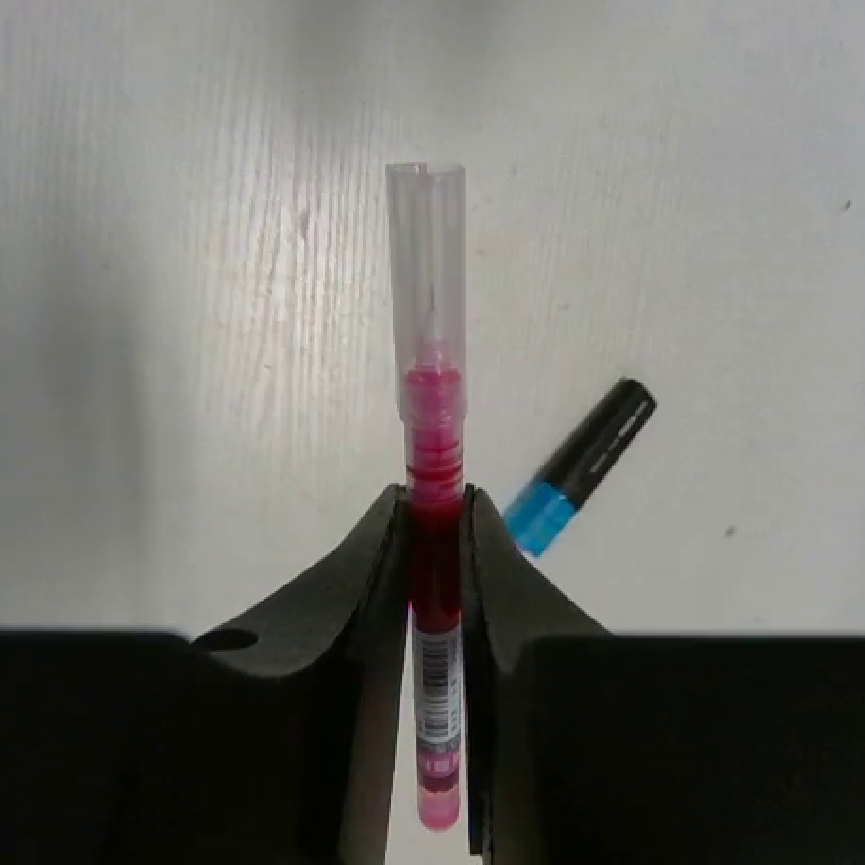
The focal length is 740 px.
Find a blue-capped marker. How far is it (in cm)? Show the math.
Location: (573, 467)
Endpoints: (559, 448), (599, 482)
Apparent span = √((599 − 559)² + (482 − 448)²) = 52 px
Actual span ≈ 2.7 cm
Depth = focal length × actual span ÷ apparent span = 740 × 2.7 ÷ 52 = 38.4 cm
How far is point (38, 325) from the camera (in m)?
0.275
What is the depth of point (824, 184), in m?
0.425
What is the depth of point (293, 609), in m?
0.087
